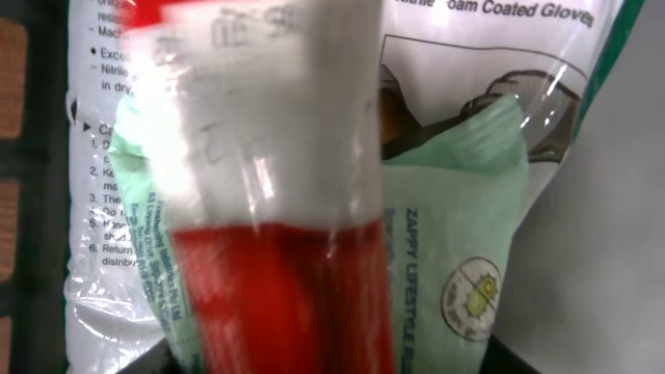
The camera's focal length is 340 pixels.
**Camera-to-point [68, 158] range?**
84 mm.

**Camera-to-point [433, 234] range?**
63 mm.

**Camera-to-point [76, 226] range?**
87 mm.

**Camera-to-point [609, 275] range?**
97 mm.

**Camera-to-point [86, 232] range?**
88 mm.

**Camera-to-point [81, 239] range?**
88 mm.

